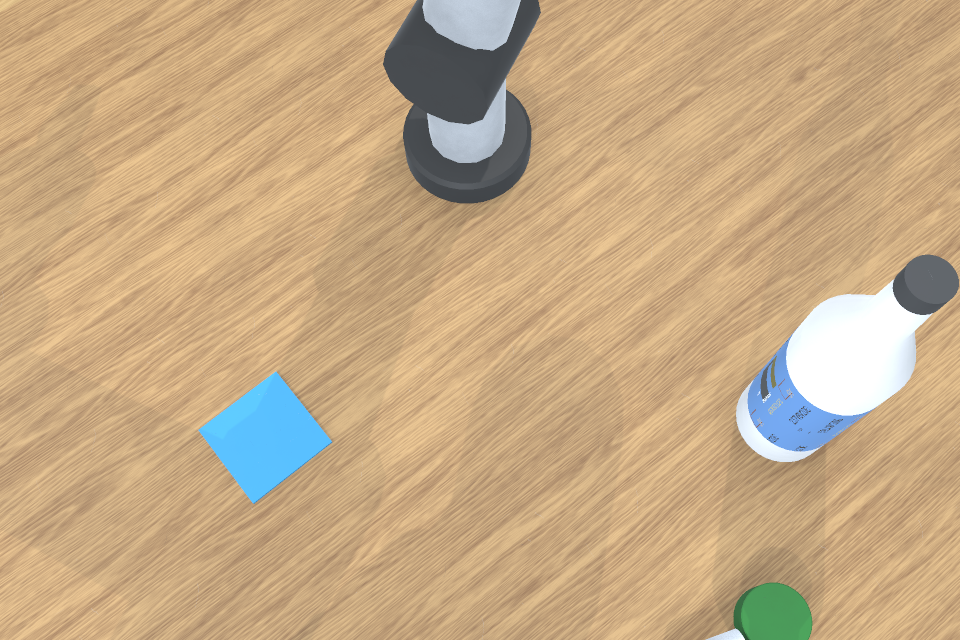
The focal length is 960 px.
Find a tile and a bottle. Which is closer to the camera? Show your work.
Tile: at (265, 437), depth ~ 81.6 cm
Bottle: at (842, 363), depth ~ 61.7 cm
Comparison: 61.7 < 81.6
Closer to the camera: bottle
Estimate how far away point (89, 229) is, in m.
0.891
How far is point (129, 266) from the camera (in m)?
0.877
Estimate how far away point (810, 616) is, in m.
0.736
